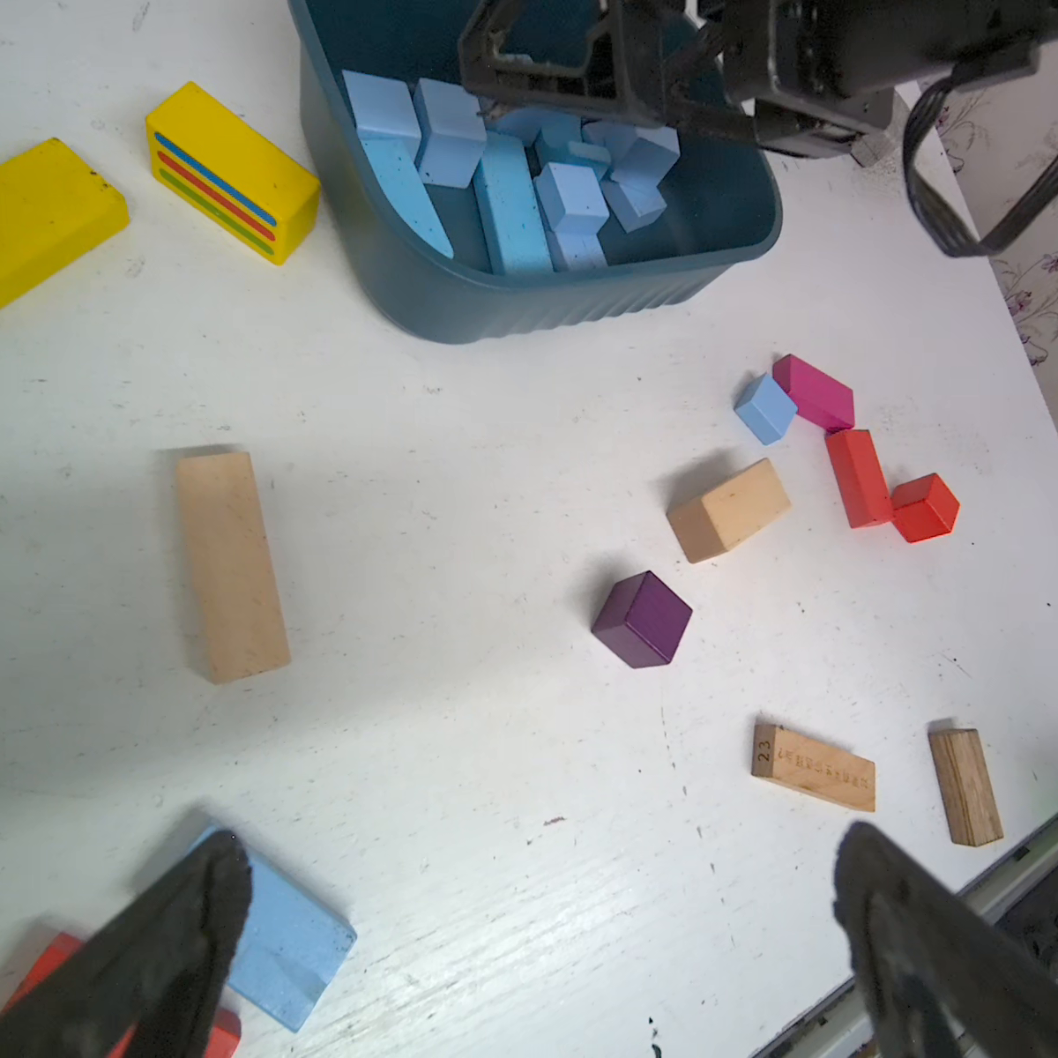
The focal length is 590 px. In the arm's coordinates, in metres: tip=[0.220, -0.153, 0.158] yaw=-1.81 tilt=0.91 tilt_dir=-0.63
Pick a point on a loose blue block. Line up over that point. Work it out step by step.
Loose blue block: at (288, 945)
Going straight down, the gripper lands at: (369, 798)
Offset right in the image ≈ -0.024 m
Offset up in the image ≈ -0.039 m
Image right, in the arm's axes = (cos(yaw), sin(yaw)) = (cos(-1.81), sin(-1.81)) = (-0.237, -0.972)
Image up, in the arm's axes = (-sin(yaw), cos(yaw)) = (0.972, -0.237)
Move = offset right × image right + offset up × image up = -0.024 × (-0.237, -0.972) + (-0.039) × (0.972, -0.237) = (-0.032, 0.033) m
Target = tip + move = (0.220, -0.153) + (-0.032, 0.033) = (0.188, -0.120) m
Length of the move = √((-0.032)² + 0.033²) = 0.046 m
Lined up before the move (within 0.02 m)? 0.046 ≥ 0.02, so no
